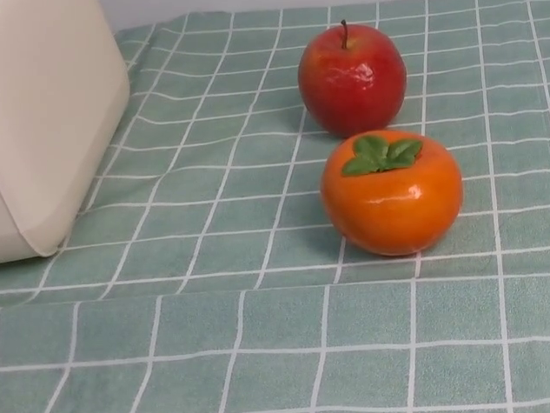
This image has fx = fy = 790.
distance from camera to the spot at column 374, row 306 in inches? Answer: The spot at column 374, row 306 sits about 17.0 inches away.
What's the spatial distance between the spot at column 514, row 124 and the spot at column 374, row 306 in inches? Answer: Around 8.4 inches, point to point.
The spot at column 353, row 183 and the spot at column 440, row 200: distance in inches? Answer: Somewhere around 2.0 inches.
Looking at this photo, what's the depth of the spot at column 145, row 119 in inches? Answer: About 27.8 inches from the camera.
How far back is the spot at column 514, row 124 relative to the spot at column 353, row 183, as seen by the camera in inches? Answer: About 4.3 inches.
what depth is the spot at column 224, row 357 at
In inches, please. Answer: Looks like 17.3 inches.
